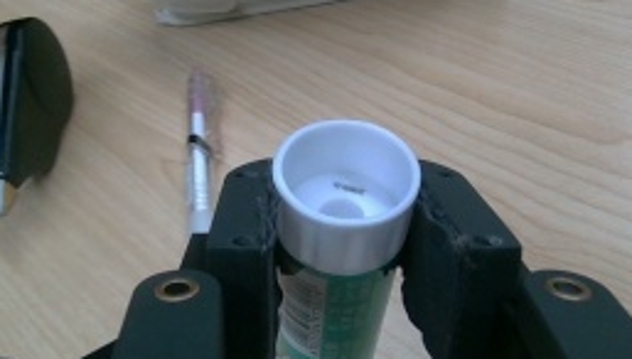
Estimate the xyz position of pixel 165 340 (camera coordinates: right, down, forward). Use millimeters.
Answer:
(-17, 18, 60)

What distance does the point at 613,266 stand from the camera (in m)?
0.184

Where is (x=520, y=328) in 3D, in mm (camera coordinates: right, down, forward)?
(27, 20, 73)

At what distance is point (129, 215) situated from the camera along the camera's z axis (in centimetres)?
21.3

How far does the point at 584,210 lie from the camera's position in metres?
0.200

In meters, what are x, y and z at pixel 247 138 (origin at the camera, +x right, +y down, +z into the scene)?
(-0.031, -0.018, 0.238)

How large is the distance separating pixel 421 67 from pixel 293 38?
0.235 feet

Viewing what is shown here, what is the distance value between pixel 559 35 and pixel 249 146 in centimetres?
16.7

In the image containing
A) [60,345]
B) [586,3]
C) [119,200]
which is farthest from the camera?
[586,3]

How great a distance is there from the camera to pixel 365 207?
99 millimetres

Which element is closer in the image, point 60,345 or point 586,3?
point 60,345

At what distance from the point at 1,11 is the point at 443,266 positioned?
1.174 ft

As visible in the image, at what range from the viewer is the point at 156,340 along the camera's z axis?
0.060 meters

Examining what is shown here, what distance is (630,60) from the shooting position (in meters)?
0.255

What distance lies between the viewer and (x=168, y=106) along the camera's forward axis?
257 millimetres

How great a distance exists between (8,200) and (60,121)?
0.058 metres

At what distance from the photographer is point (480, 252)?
7.4cm

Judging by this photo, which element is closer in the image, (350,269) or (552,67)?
(350,269)

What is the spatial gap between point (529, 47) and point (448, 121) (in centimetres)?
6.9

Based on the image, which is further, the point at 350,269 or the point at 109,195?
the point at 109,195

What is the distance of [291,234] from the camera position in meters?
0.088

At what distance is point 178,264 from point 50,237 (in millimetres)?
56

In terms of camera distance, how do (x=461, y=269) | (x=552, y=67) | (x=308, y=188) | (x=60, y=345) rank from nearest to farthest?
1. (x=461, y=269)
2. (x=308, y=188)
3. (x=60, y=345)
4. (x=552, y=67)
